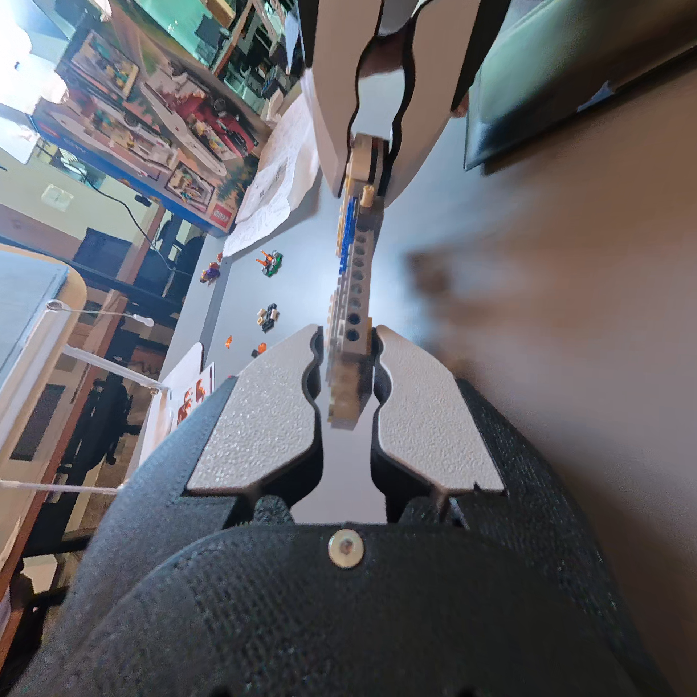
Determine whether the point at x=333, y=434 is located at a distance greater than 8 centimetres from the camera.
Yes
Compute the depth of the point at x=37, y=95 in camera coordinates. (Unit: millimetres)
368
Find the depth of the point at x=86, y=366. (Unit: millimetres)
1379
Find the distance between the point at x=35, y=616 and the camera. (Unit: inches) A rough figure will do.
47
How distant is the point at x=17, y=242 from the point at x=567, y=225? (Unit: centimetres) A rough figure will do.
170
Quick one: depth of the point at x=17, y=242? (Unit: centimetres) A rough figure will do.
110
